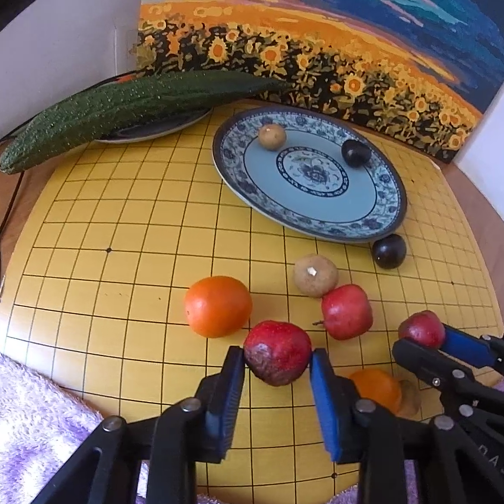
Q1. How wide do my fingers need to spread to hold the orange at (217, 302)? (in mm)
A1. 33

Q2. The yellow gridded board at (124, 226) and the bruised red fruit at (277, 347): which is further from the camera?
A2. yellow gridded board

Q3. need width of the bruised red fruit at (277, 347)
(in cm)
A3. 2.9

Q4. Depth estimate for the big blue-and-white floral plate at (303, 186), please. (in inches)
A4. 8.0

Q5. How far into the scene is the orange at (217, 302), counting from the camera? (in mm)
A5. 121

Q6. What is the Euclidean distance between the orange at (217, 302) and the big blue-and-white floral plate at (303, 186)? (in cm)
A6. 13.1

